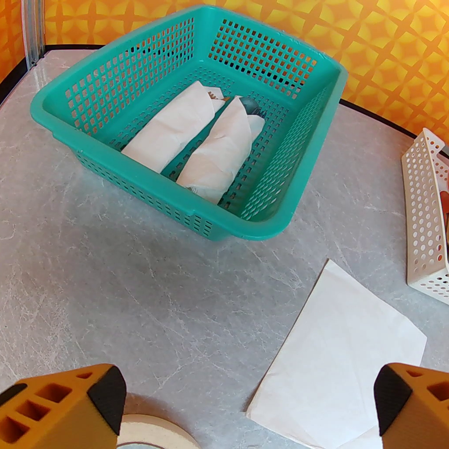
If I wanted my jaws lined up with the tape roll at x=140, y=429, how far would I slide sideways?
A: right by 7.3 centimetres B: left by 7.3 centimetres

B

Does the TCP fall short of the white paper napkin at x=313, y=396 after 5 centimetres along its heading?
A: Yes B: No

A

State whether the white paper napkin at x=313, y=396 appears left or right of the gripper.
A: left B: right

B

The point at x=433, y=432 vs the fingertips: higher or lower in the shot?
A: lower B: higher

A

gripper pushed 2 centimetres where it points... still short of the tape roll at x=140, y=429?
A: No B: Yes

B

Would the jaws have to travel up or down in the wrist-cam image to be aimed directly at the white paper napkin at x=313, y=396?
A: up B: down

B

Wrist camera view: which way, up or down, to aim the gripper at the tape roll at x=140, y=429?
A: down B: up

A

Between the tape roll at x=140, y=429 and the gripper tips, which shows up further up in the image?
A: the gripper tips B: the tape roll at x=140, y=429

A

